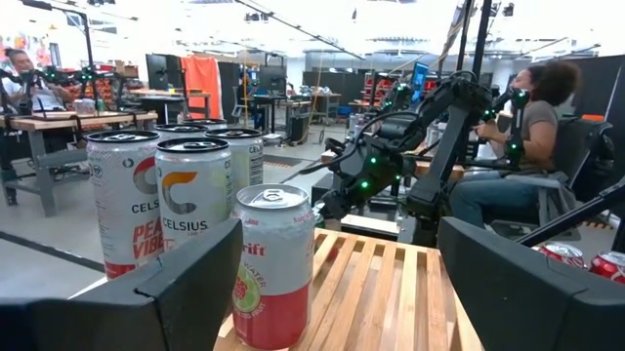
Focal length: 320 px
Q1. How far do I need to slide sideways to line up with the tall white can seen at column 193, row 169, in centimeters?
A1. left 9.6 centimeters

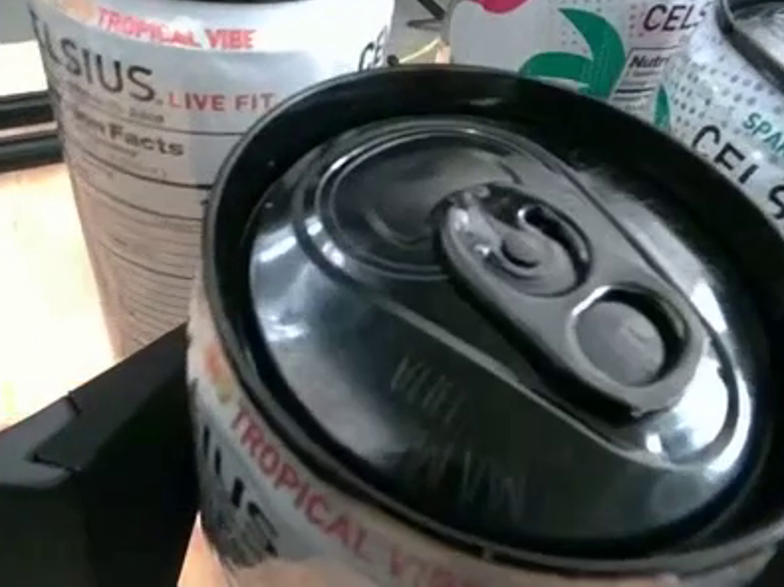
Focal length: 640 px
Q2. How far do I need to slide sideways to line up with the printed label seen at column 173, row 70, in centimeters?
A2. left 3.6 centimeters

